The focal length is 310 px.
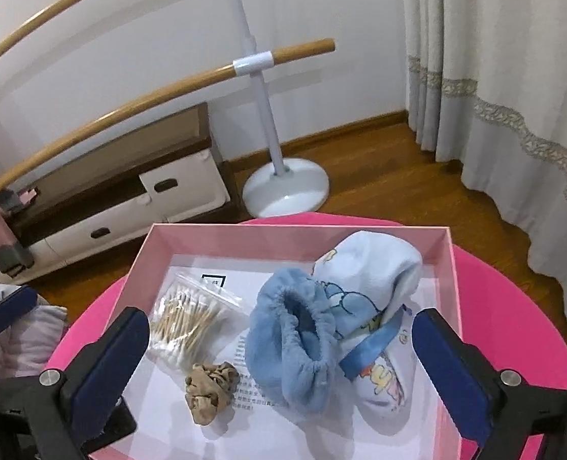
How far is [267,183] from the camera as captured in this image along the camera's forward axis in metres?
1.378

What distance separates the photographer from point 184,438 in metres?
0.205

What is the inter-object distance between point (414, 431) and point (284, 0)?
134.6 cm

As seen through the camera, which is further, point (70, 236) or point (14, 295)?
point (70, 236)

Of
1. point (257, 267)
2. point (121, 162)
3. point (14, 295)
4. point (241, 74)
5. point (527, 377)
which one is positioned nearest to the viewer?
point (14, 295)

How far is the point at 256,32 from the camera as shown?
1085mm

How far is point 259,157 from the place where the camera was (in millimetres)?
1549

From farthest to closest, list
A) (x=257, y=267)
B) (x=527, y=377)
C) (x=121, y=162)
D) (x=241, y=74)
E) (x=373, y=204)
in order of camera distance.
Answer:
1. (x=373, y=204)
2. (x=121, y=162)
3. (x=241, y=74)
4. (x=257, y=267)
5. (x=527, y=377)

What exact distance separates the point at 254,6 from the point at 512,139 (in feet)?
3.553

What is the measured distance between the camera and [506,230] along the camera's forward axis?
3.368 ft

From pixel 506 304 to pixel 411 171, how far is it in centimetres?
123.5

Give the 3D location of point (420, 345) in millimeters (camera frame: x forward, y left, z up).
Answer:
(100, -49, -42)

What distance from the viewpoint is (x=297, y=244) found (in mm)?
281

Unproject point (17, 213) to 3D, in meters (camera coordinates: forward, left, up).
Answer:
(1.078, 1.246, 0.069)

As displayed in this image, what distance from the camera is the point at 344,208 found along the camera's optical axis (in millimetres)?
1290

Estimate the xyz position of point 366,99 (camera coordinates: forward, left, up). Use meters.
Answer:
(1.445, -0.421, 0.653)

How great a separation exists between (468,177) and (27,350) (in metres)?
1.587

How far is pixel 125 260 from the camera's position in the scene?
138.7cm

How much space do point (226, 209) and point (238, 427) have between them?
3.972 ft

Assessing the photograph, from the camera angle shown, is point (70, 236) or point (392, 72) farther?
point (392, 72)

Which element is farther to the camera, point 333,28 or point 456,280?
point 333,28

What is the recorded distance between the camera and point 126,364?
0.282 ft

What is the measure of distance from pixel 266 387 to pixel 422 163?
1.404 metres
